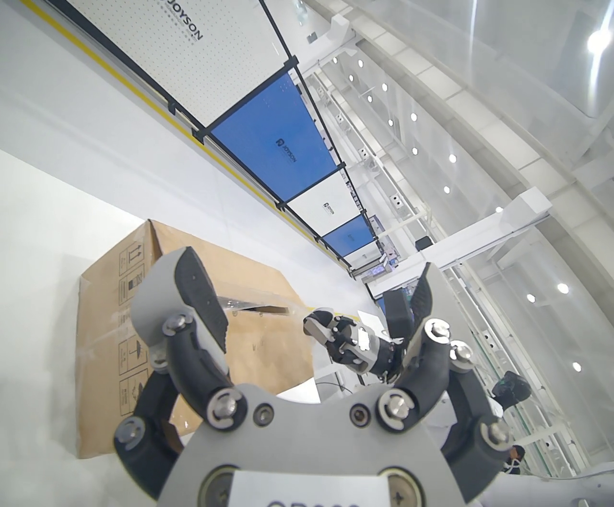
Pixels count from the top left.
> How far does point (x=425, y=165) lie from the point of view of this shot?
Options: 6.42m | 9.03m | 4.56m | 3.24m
6.42m
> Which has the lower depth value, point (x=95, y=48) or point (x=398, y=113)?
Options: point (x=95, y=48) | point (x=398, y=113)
point (x=95, y=48)
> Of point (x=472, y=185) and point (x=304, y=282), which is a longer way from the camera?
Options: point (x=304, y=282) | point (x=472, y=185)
point (x=472, y=185)
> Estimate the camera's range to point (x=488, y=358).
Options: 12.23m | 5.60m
5.60m
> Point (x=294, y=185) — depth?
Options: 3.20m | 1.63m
3.20m
